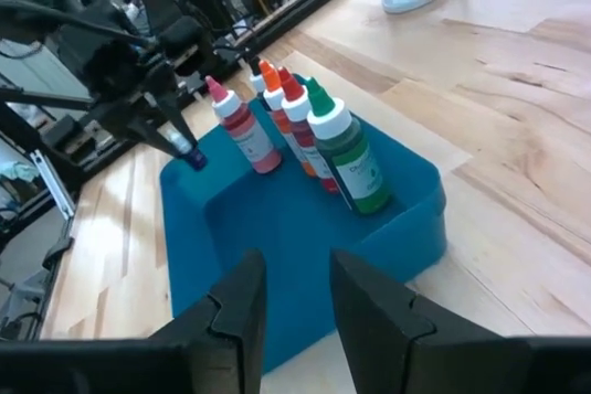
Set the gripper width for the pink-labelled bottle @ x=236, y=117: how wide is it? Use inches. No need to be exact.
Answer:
I'd say 1 inch.
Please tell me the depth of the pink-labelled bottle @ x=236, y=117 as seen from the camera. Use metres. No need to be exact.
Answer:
That's 0.36 metres.
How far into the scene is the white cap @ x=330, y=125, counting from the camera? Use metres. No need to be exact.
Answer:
0.24 metres.
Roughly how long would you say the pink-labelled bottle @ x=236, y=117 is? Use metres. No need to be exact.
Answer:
Maybe 0.12 metres.
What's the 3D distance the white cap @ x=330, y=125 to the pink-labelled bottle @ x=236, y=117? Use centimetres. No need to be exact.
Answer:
~15 centimetres
